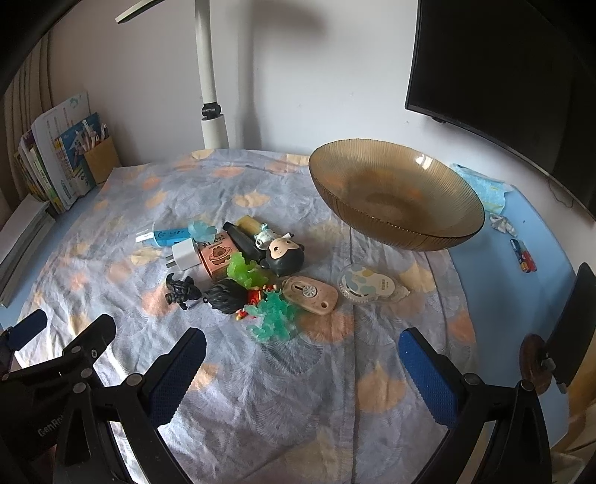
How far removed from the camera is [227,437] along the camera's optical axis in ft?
0.458

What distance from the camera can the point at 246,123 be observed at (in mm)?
404

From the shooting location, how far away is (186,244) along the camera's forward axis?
0.245 m

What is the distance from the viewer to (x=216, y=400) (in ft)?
0.531

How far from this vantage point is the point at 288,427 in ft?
0.491

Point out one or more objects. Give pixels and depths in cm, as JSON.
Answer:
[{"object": "bowl", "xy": [395, 197], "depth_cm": 35.8}]

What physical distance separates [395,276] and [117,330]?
33.0 centimetres

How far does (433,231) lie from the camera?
295mm

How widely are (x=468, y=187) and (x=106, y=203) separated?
2.276 ft

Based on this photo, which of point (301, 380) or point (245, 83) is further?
point (245, 83)

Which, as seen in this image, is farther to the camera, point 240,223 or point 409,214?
point 409,214

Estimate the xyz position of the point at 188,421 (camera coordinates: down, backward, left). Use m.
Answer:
(0.134, -0.145, 0.095)

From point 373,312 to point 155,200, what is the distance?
392 millimetres

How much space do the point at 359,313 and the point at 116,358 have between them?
265mm

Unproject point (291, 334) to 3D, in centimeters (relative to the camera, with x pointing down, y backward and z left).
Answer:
(6.5, -20.6, 0.9)

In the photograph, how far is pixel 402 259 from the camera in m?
0.267

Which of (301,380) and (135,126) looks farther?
(135,126)

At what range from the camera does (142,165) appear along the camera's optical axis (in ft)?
1.342
